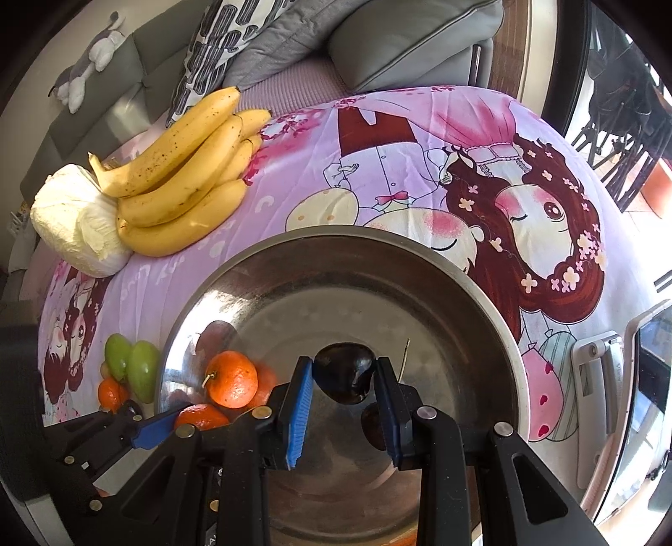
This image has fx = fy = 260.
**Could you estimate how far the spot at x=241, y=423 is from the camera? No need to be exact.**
It's 7 centimeters away.

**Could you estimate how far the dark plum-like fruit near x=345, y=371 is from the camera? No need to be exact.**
It's 11 centimeters away.

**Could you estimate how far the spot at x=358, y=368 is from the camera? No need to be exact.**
It's 11 centimeters away.

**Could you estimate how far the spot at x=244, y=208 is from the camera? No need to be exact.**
It's 23 centimeters away.

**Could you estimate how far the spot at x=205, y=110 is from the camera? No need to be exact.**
It's 16 centimeters away.

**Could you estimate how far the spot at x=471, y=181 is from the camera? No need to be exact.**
It's 18 centimeters away.

